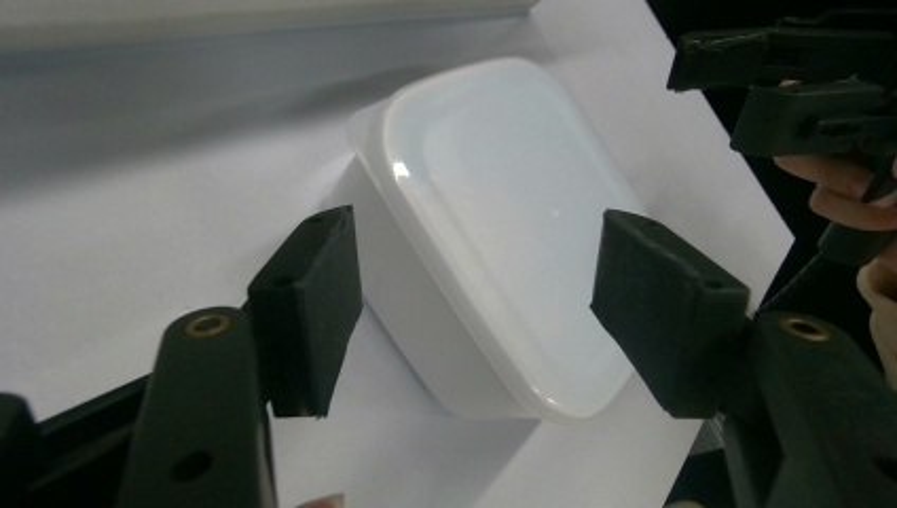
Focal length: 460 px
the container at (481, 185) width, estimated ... 119 millimetres
